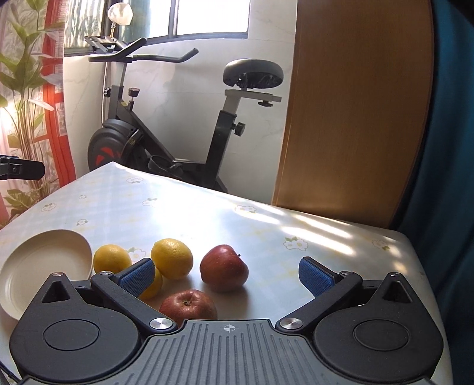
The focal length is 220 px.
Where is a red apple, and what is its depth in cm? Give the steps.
Location: (222, 269)
Endpoints: (207, 253), (239, 287)
Apparent size = sqrt((239 - 207)^2 + (287 - 253)^2) = 47 px
Actual size ≈ 6.1 cm
Distance = focal length * actual size / apparent size = 220 * 6.1 / 47 = 28.6 cm
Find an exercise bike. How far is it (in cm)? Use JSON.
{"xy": [124, 141], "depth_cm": 96.1}
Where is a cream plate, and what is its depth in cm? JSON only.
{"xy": [55, 250], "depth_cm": 30.1}
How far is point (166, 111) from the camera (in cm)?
115.0
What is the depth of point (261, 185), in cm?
120.1
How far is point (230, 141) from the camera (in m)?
1.132
